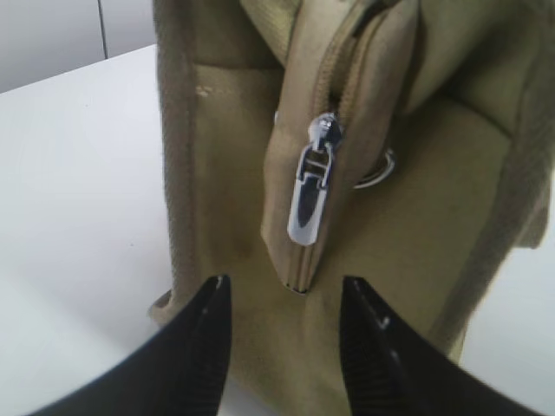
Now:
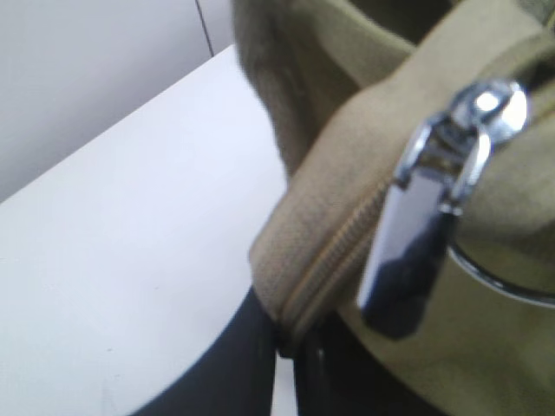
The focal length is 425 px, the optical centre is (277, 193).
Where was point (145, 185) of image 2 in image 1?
[12, 155]
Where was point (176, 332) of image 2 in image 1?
[22, 288]
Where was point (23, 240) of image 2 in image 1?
out of view
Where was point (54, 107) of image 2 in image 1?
out of view
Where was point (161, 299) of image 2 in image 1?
[11, 258]
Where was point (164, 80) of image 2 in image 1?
[53, 72]
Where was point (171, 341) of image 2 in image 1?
[15, 296]
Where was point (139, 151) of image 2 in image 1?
[11, 125]
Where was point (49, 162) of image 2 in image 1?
out of view
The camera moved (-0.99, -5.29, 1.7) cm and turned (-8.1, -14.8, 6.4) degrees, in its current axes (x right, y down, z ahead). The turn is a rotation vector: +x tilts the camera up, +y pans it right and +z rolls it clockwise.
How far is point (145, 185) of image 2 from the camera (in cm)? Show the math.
Same point in image 1: (12, 155)
Lens distortion: small
Corrected for the turn = (12, 155) rotated by (8.1, 14.8, -6.4) degrees = (137, 122)
Disparity in y = 122 - 185 = -63 px
Pixels from centre = 122 - 193 = -71 px
Depth = (focal length × move down - pixels from centre × move ahead) / disparity = (425 × (-5.29) - (-71) × 1.7) / (-63) = (-2248.25 - (-120.7)) / (-63) = -2127.55 / (-63) = 33.8 cm
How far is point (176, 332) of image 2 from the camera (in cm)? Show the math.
Same point in image 1: (22, 288)
Lens distortion: small
Corrected for the turn = (22, 288) rotated by (8.1, 14.8, -6.4) degrees = (165, 238)
Disparity in y = 238 - 332 = -94 px
Pixels from centre = 238 - 193 = 45 px
Depth = (focal length × move down - pixels from centre × move ahead) / disparity = (425 × (-5.29) - 45 × 1.7) / (-94) = (-2248.25 - 76.5) / (-94) = -2324.75 / (-94) = 24.7 cm
